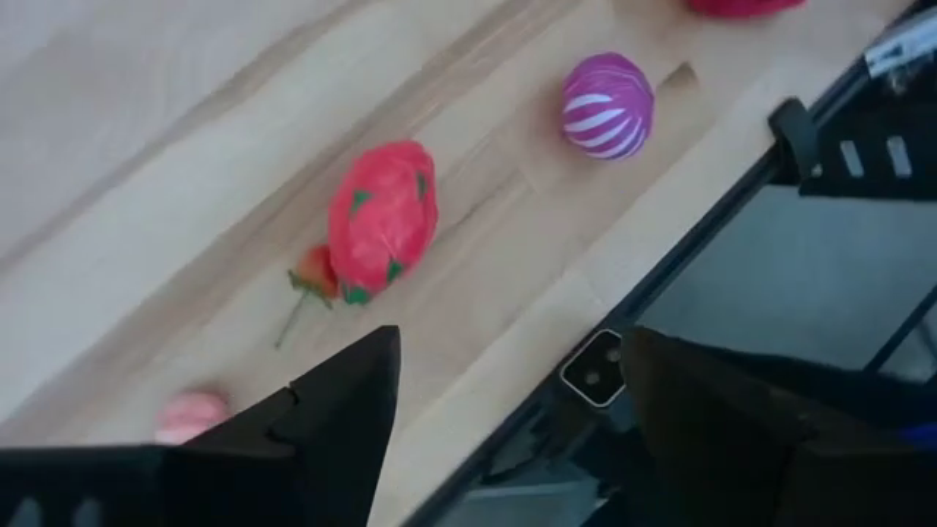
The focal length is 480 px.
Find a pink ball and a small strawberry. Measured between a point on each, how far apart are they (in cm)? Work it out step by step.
Pink ball: pixel (606, 88), depth ≈ 22.7 cm
Small strawberry: pixel (314, 278), depth ≈ 22.2 cm
Offset in the image plane ≈ 16.6 cm
Depth offset = 22.7 - 22.2 = 0.5 cm
Total distance = √(offset in the image plane² + depth offset²) = √(16.6² + 0.5²) = 16.6 cm
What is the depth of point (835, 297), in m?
1.32
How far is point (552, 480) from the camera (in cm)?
29.4
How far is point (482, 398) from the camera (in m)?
0.28
